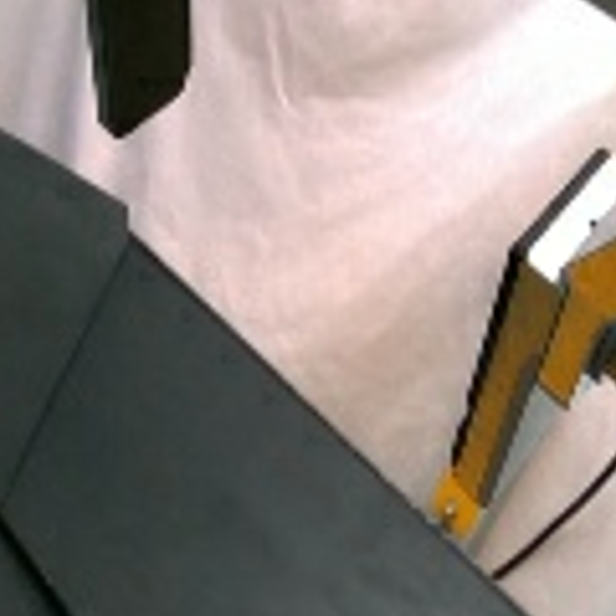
The point at [94, 248] from the point at [192, 300], distance (m)? Just the number.
0.083

Taking depth into account, what's the distance between the point at [361, 490] and the point at [521, 592] (m)? Just the number.
0.145

What's the length of the vector from the point at [320, 269] to the point at [526, 187] (m)? Just the number.
0.174

What depth would a depth sensor at the camera report for the point at [361, 490] (m)? Just the number.
0.528

Looking at this photo, what's the depth of the point at [526, 187] (m)? Just the number.
0.626

Tell me the distance from the viewpoint to the point at [192, 300]. (Unit: m) Just the number.
0.617

hey which is further back, the point at [521, 592] or the point at [320, 269]
point at [320, 269]

